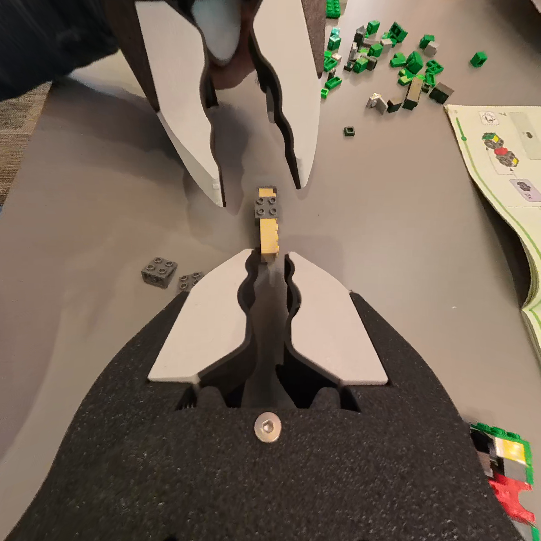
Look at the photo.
### For the log: distance between the spot at pixel <27, 440> and the spot at pixel <350, 308>? I need it in cm.
Estimated: 18.3 cm.

### Quick check: how far is the spot at pixel <376, 325> from the spot at pixel <385, 54>? I need it in cm.
Just about 29.9 cm.

### Determine whether the spot at pixel <207, 18> is positioned at a distance of less than 9 cm from the camera. (Y/N)
N

### In terms of distance from the camera, by what margin does the spot at pixel <385, 54> exceed the spot at pixel <178, 358>? I need it in cm.
Roughly 16.7 cm.

### Determine whether the spot at pixel <450, 177> is positioned farther from the camera than the spot at pixel <27, 440>. (Y/N)
Y

### Estimate depth: the spot at pixel <350, 308>. I need it in cm.
Somewhere near 8.6 cm.

### Say how far the spot at pixel <450, 177> is from the spot at pixel <207, 18>. I need it in cm.
roughly 20.3 cm

### distance camera the spot at pixel <376, 325>
I need it in cm.
Approximately 7.9 cm.

